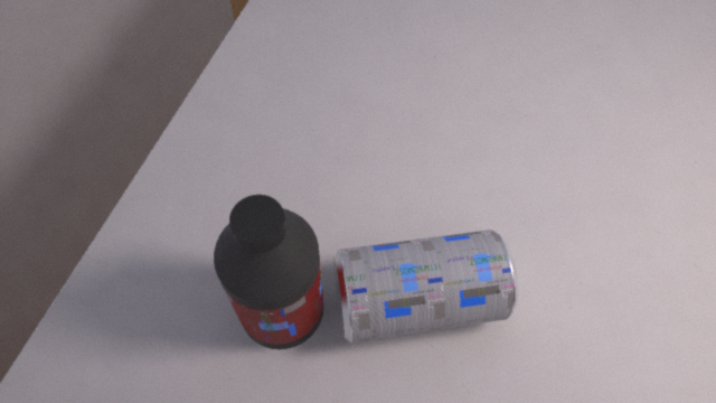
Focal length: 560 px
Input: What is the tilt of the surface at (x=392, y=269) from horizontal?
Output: approximately 3 degrees
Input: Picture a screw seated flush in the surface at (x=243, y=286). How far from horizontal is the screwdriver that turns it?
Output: approximately 33 degrees
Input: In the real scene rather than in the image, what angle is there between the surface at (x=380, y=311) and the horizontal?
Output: approximately 45 degrees
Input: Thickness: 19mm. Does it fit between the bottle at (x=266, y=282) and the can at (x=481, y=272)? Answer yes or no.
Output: no
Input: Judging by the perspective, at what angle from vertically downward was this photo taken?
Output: approximately 30 degrees
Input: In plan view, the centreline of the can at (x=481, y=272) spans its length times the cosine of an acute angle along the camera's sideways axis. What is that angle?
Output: approximately 9 degrees
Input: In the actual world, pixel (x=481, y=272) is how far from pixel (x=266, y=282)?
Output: approximately 148mm
